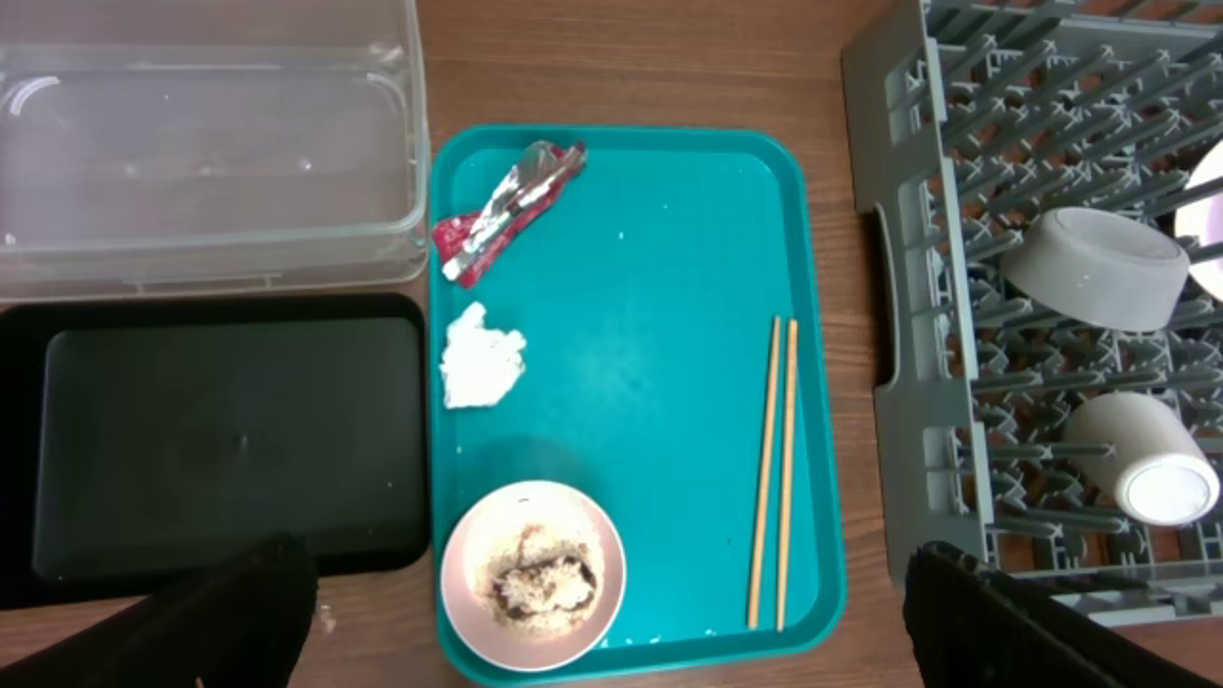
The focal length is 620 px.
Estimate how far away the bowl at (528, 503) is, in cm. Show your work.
Real size ≈ 12.1 cm
Opposite edges: (466, 644), (601, 508)
Size in pixels = √((601 − 466)² + (644 − 508)²) = 192 px
Depth = focal length × real size ÷ size in pixels = 620 × 12.1 ÷ 192 = 39.1 cm
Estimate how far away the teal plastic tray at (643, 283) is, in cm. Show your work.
Real size ≈ 30.5 cm
Opposite edges: (431, 408), (826, 388)
Size in pixels = √((826 − 431)² + (408 − 388)²) = 396 px
Depth = focal length × real size ÷ size in pixels = 620 × 30.5 ÷ 396 = 47.8 cm
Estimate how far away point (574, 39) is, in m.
0.526
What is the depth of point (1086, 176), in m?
0.544
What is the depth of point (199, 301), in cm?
43.6
